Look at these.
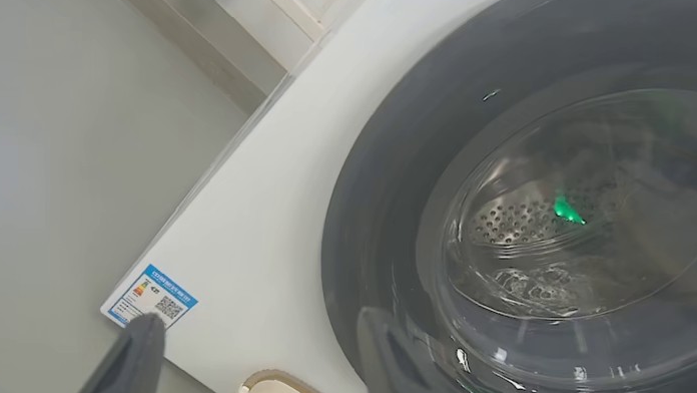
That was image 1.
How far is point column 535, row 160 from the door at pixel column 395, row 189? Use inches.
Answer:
5.0 in
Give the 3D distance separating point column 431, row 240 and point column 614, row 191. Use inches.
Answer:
6.6 in
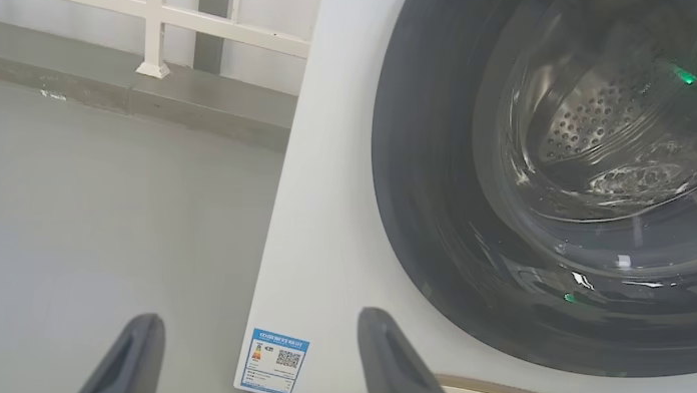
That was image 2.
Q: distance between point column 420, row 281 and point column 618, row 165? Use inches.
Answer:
8.2 in
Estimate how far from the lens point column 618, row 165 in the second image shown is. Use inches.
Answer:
19.3 in
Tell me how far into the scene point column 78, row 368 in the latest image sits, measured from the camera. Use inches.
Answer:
21.6 in
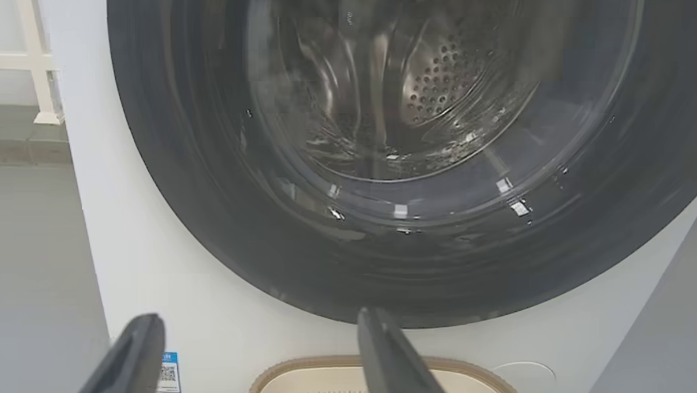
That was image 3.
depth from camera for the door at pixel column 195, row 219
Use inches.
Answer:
15.5 in
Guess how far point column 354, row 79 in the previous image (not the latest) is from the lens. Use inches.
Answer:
15.4 in
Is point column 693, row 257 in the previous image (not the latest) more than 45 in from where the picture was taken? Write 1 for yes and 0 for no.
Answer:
0
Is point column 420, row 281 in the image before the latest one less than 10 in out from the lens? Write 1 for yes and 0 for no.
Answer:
0
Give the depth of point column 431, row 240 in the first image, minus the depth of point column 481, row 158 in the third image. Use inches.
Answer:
-2.9 in
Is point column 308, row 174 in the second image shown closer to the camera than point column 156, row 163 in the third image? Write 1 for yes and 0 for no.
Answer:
0
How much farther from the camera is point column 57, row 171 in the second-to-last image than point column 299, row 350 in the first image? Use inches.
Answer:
13.4 in
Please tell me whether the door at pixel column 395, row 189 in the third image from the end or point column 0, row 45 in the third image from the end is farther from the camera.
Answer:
Point column 0, row 45 in the third image from the end
